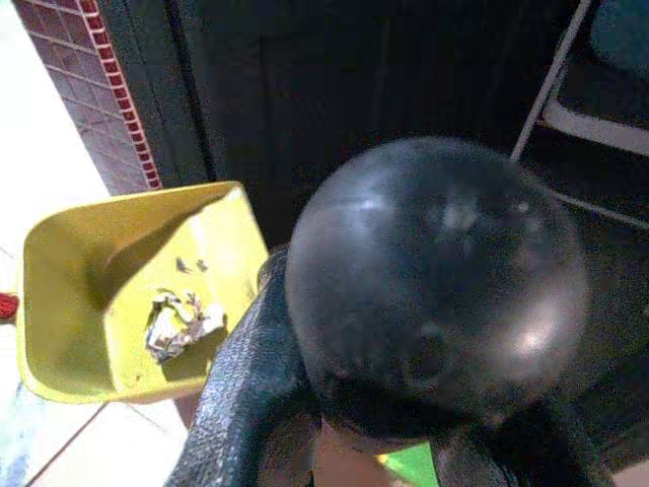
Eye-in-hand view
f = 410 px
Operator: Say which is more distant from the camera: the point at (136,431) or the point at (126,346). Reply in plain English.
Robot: Probably the point at (136,431).
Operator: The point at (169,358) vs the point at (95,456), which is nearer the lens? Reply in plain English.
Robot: The point at (169,358), by the look of it.
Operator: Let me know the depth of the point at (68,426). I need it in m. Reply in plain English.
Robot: Roughly 0.830 m from the viewpoint.
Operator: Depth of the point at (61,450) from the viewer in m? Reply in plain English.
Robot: Its depth is about 0.804 m.
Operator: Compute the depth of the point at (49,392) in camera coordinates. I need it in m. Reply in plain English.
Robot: Depth: 0.412 m.
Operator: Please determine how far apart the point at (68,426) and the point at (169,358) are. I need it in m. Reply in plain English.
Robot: They're about 0.471 m apart.
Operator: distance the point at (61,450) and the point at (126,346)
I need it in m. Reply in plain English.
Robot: Straight line: 0.443 m.
